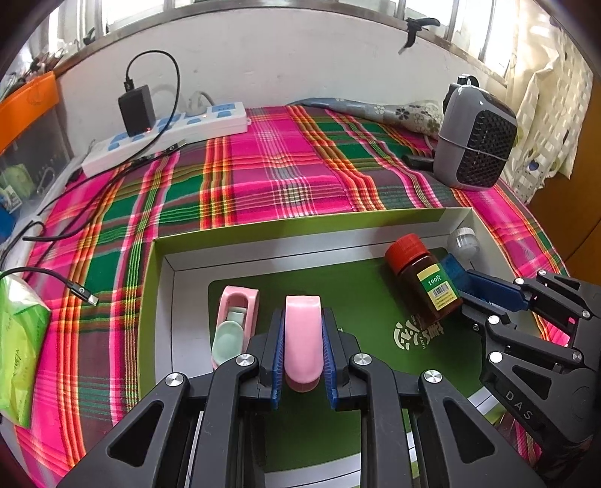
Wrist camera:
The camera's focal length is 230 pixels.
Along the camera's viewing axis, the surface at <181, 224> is 166 mm out.
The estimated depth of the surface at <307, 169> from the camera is 223 mm.
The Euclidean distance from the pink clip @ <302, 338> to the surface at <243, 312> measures 33 mm.
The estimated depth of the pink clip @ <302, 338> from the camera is 100 mm.
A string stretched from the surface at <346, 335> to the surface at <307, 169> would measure 178 mm.
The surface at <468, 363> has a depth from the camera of 115 mm.
